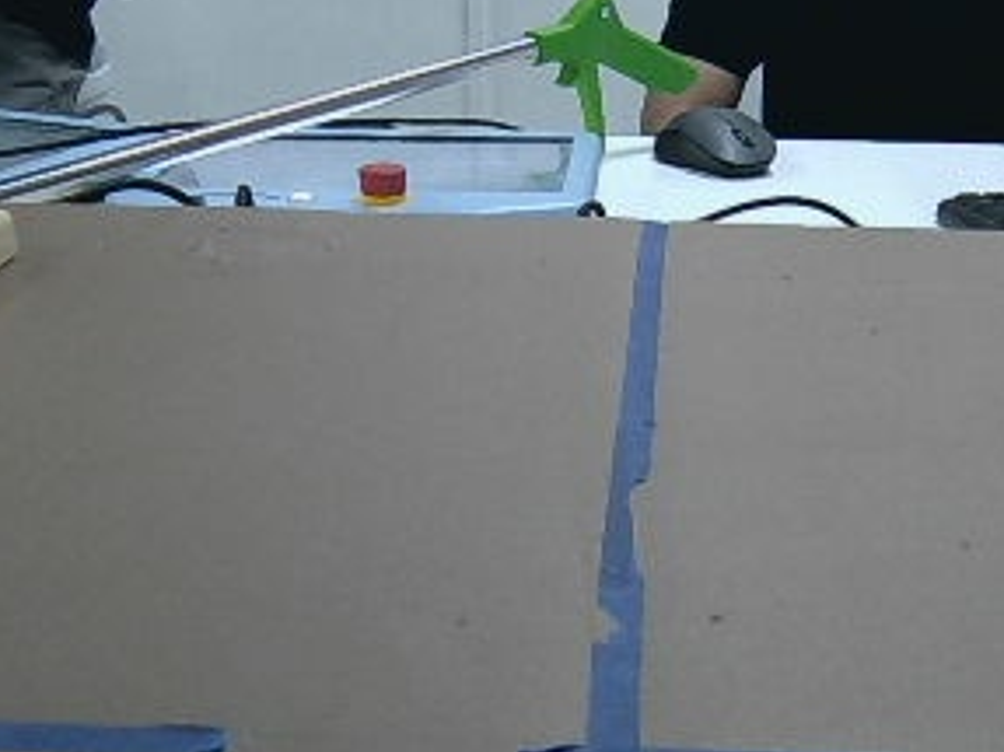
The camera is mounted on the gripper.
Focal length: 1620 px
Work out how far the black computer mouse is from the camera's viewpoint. 1193 mm.
